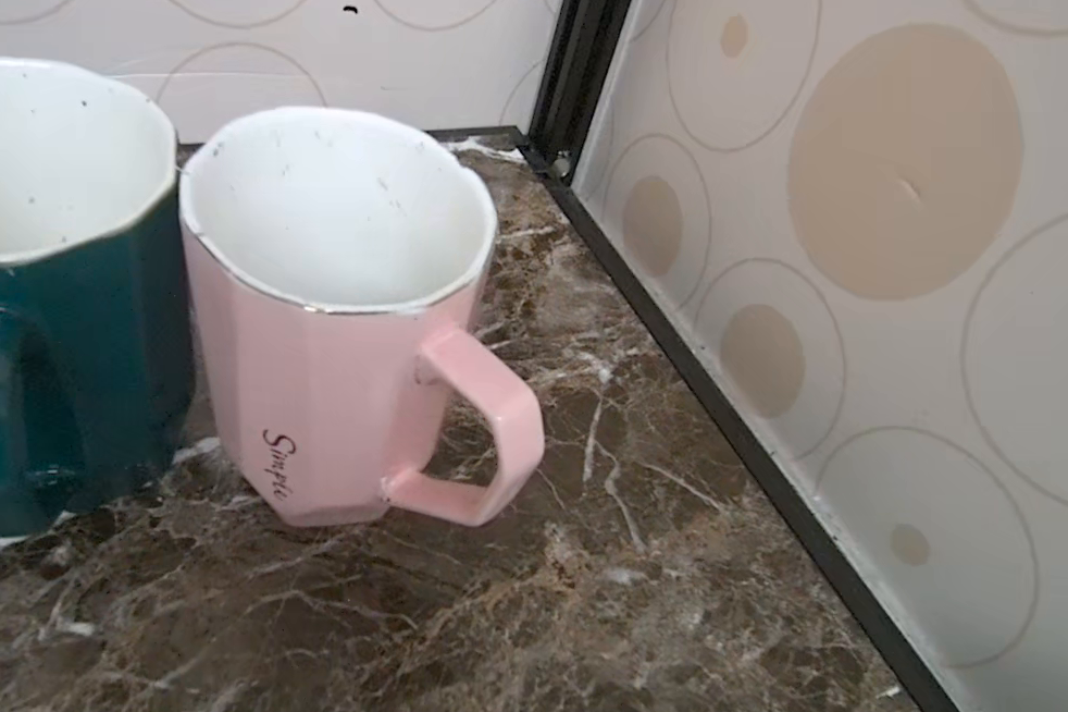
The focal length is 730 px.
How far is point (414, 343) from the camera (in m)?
0.18
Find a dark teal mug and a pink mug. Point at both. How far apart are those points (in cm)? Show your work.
Dark teal mug: pixel (48, 294), depth ≈ 16.9 cm
Pink mug: pixel (321, 351), depth ≈ 17.7 cm
Gap across the image ≈ 6.3 cm
Depth gap = 17.7 - 16.9 = 0.8 cm
Straight-line distance = sqrt(gap across the image^2 + depth gap^2) = sqrt(6.3^2 + 0.8^2) = 6.4 cm
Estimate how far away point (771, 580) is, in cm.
28.1
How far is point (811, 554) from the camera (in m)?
0.29
